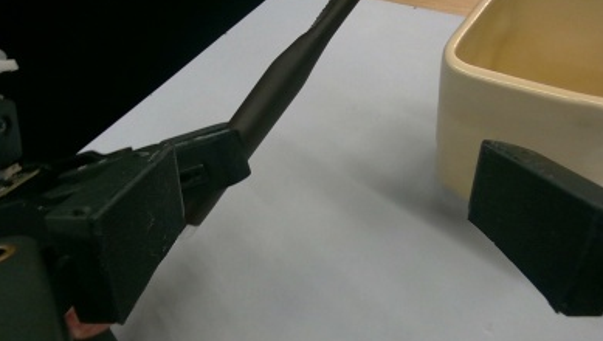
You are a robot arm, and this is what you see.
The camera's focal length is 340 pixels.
(1) Is the point at (430, 273) farther from the camera than the point at (506, 241)? True or false?
Solution: true
(2) Along the viewing direction, how far away is the point at (374, 332)? Report lengths in cm.
Solution: 19.8 cm
(3) Measure how far the point at (540, 20) and the point at (507, 16) are from each other. Report lengths in cm.
Solution: 1.7 cm
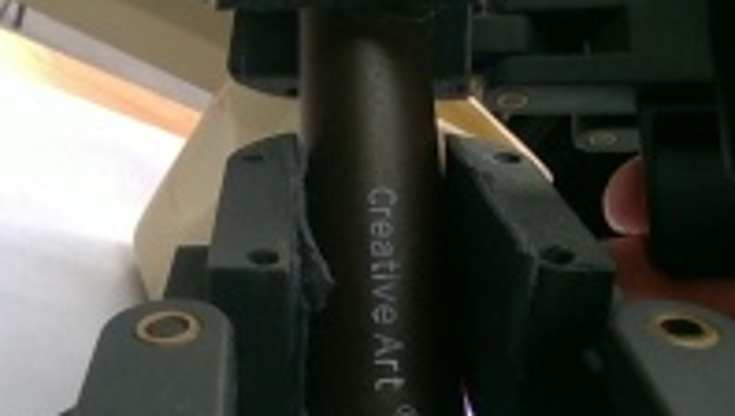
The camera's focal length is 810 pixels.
(4) Is the point at (24, 313) farther from the camera than the point at (402, 325)? True or false?
Solution: true
(5) Along the viewing direction, how far away is the point at (439, 39)? Report lengths in cm.
Solution: 13.5 cm
(6) Measure how far the point at (439, 39) and the point at (391, 180) are from each other. Report lengths in cm.
Solution: 4.8 cm
